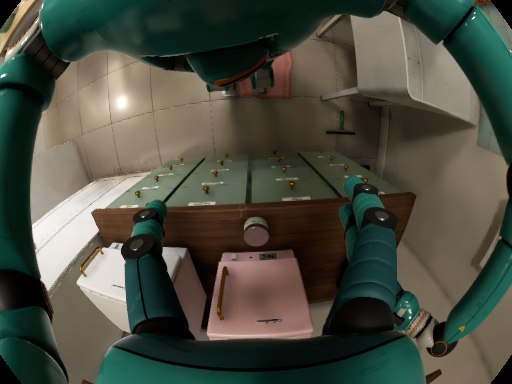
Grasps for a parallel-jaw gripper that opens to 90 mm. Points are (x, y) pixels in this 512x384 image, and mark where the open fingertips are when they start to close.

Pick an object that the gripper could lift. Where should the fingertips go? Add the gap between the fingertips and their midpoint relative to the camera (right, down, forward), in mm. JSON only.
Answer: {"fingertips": [[241, 229], [271, 229]], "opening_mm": 84, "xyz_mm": [1, 103, 492]}

